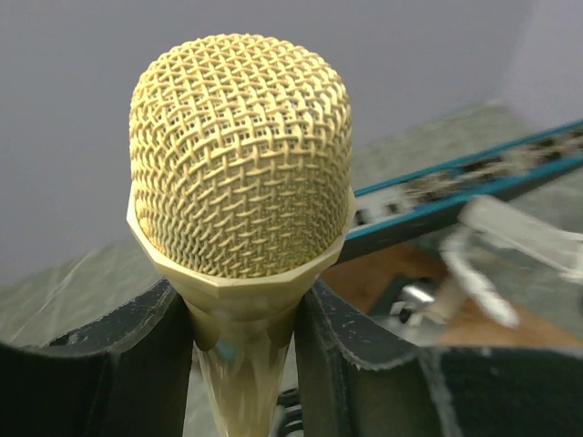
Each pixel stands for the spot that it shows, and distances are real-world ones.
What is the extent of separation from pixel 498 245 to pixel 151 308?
1.200ft

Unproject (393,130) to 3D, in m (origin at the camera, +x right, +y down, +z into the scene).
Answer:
(0.221, -0.191, 0.873)

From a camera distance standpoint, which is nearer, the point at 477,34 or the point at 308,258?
the point at 308,258

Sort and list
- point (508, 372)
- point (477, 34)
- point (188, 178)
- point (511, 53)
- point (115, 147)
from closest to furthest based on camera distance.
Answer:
1. point (508, 372)
2. point (188, 178)
3. point (115, 147)
4. point (477, 34)
5. point (511, 53)

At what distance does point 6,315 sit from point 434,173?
71.5cm

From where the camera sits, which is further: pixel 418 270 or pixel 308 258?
pixel 418 270

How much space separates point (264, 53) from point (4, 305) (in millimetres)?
790

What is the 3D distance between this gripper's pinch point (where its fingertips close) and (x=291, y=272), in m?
0.064

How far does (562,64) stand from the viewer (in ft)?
2.588

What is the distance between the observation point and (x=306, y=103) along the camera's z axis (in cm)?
7.4

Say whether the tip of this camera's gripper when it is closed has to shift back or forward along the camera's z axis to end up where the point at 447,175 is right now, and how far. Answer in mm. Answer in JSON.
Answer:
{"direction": "forward", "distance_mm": 252}

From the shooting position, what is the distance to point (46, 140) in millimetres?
555

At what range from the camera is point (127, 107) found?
22.64 inches

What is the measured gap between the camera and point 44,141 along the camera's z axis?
55.3cm

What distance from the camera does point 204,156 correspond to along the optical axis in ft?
0.235

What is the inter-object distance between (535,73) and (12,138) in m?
0.974

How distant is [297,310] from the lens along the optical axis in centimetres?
11.4

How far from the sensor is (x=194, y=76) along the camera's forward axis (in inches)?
2.94

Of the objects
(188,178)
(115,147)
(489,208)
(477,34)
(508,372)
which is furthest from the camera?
(477,34)

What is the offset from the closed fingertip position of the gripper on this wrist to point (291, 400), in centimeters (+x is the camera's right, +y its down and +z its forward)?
(1.6, 21.6, 35.7)

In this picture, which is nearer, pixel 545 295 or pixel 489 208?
pixel 489 208

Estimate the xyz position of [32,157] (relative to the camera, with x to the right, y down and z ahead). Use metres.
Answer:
(-0.388, -0.092, 0.560)

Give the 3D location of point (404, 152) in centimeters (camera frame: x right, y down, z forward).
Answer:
(23.5, -13.9, 84.5)

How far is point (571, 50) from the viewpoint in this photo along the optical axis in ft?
2.505

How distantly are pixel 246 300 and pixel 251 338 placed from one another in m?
0.021

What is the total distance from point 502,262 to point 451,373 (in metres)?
0.412

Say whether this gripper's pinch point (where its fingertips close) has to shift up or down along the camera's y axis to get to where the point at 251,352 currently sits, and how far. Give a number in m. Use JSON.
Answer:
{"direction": "down", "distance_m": 0.020}
